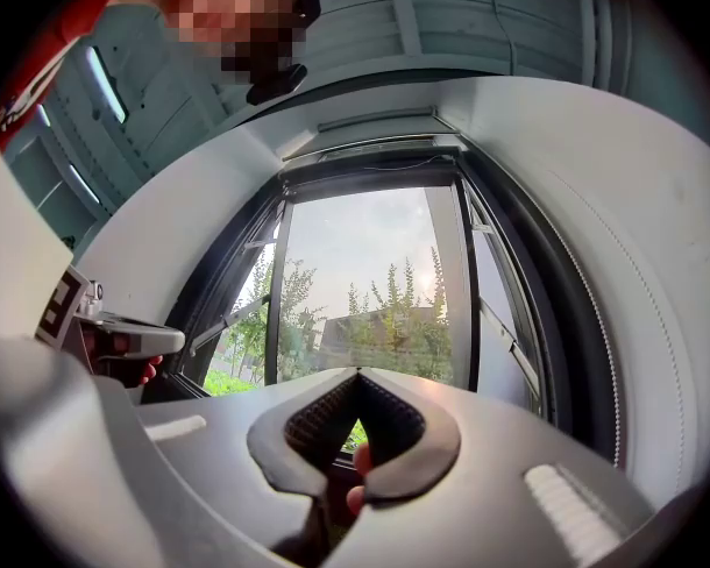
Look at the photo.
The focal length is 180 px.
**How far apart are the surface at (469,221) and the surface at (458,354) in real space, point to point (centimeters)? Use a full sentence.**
As the crow flies, the surface at (469,221) to the surface at (458,354) is 38.9 cm.

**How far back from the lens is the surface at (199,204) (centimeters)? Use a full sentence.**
Looking through the camera, the surface at (199,204) is about 35.7 cm away.

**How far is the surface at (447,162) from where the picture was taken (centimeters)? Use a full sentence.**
The depth of the surface at (447,162) is 47.2 cm.

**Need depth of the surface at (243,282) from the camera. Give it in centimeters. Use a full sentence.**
From where the picture was taken, the surface at (243,282) is about 52.8 cm away.

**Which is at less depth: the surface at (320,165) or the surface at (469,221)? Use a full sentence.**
Comparing how far the surface at (320,165) and the surface at (469,221) are from the camera, the nearer is the surface at (469,221).

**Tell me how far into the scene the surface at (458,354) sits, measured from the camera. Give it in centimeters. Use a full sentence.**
In this image, the depth of the surface at (458,354) is roughly 44.4 cm.

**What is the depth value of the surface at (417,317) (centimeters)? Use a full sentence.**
The distance from the camera to the surface at (417,317) is 50.2 cm.

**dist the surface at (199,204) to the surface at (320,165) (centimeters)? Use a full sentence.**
From the surface at (199,204) to the surface at (320,165) it is 44.0 cm.

